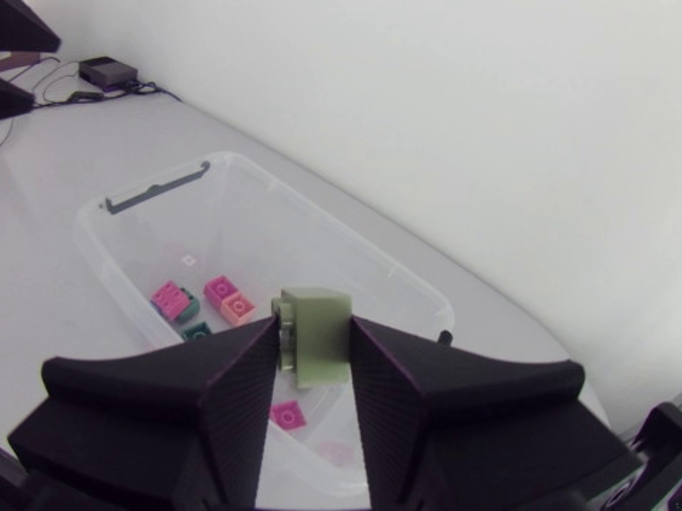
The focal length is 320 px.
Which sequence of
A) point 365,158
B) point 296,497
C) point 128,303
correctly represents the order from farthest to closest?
point 365,158, point 296,497, point 128,303

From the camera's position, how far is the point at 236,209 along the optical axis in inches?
13.21

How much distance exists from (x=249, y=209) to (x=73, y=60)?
150.8 centimetres

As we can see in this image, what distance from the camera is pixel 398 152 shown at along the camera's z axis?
60.5 centimetres

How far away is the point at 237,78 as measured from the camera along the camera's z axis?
0.659 m

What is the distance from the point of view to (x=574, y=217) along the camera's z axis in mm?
507

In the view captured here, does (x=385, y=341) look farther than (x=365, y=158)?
No

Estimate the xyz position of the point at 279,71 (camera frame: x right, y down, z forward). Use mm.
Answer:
(-129, -399, 612)

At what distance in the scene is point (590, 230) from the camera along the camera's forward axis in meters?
0.501

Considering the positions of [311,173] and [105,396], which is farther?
[311,173]

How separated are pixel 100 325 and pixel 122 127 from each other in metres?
0.516

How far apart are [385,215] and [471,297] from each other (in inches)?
9.83

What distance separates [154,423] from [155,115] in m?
0.834

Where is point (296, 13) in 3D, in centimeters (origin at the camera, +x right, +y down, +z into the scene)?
(-8.4, -49.8, 52.5)

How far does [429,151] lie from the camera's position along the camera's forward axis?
1.898ft

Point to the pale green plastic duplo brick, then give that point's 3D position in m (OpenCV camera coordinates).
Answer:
(320,330), at (-0.007, 0.026, 0.110)

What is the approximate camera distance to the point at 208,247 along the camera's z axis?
372mm

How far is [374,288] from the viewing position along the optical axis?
0.300 meters
